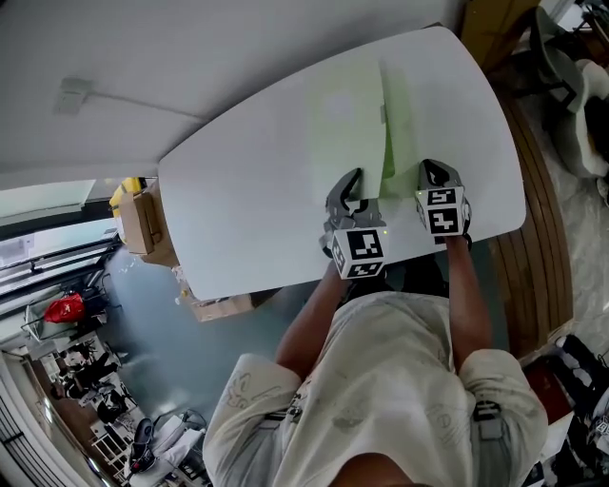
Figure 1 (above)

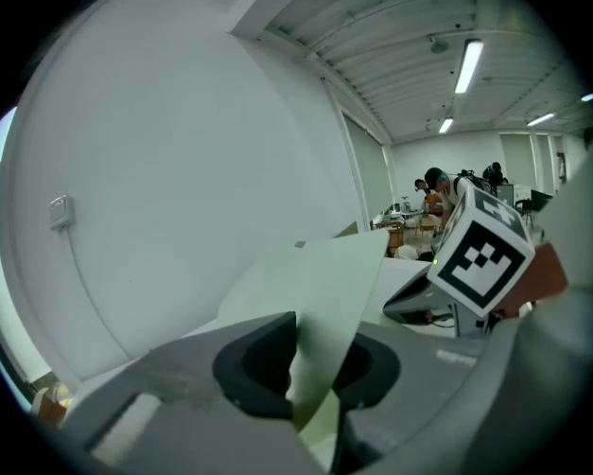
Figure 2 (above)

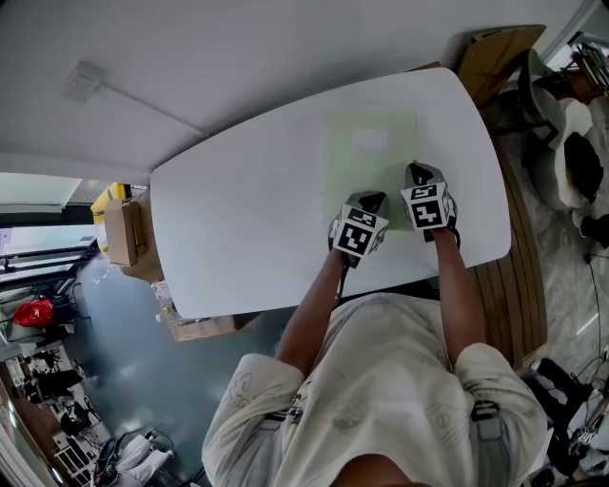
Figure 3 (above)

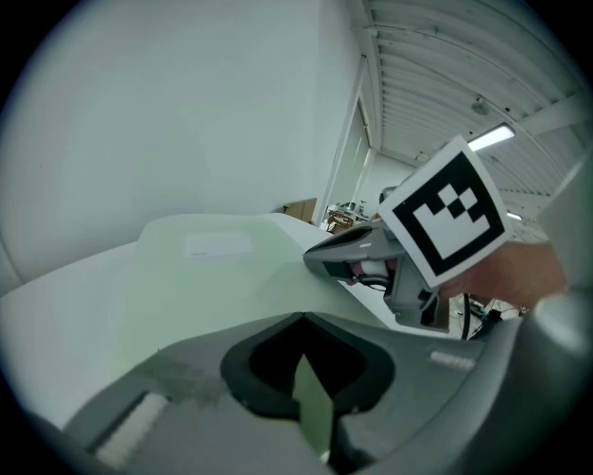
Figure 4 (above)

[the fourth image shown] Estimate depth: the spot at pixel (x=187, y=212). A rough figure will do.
about 40 cm
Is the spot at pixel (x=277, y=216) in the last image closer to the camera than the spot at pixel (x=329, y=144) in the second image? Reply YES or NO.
YES
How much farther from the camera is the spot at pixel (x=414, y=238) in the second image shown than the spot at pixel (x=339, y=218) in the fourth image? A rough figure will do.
40 cm
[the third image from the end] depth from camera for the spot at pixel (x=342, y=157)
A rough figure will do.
about 121 cm
